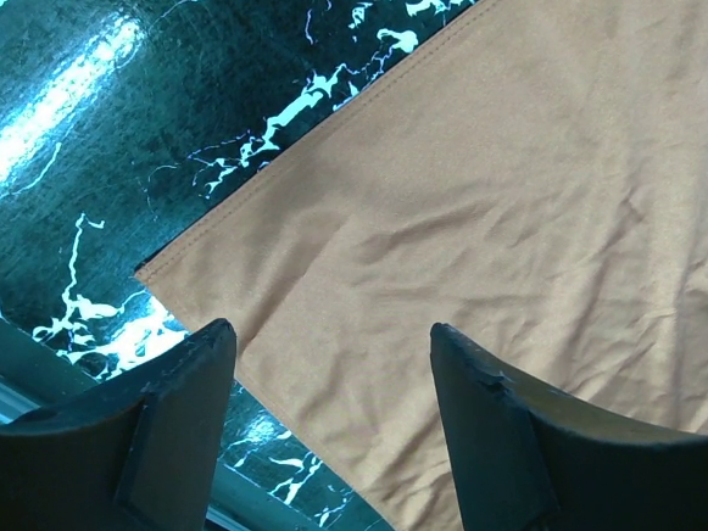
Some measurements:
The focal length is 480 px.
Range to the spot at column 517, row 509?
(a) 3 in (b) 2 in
a

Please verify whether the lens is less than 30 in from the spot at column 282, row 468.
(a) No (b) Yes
b

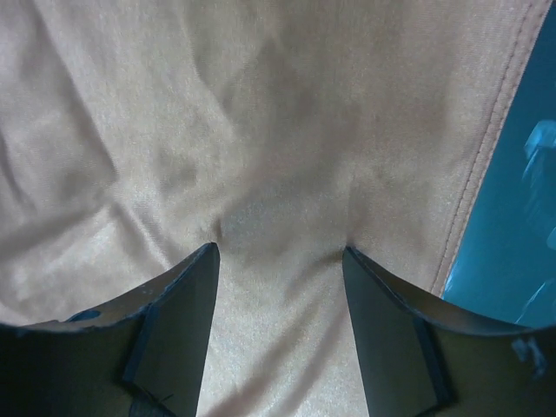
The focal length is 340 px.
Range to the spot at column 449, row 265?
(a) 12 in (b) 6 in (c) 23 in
b

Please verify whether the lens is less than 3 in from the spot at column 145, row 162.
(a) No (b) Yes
a

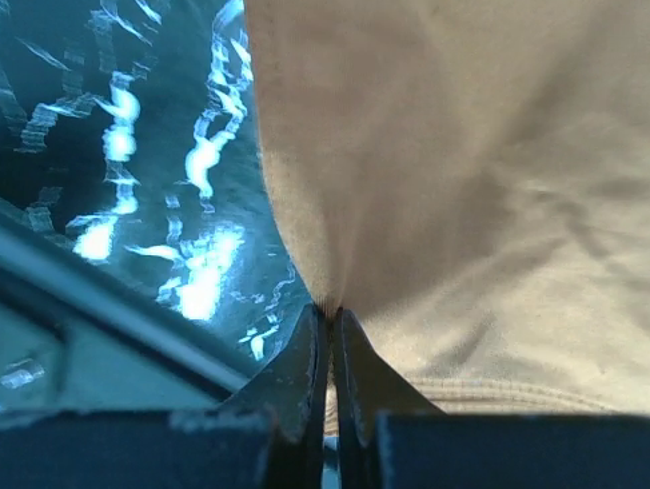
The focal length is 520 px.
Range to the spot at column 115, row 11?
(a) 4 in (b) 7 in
b

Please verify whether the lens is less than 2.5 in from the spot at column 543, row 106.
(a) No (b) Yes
a

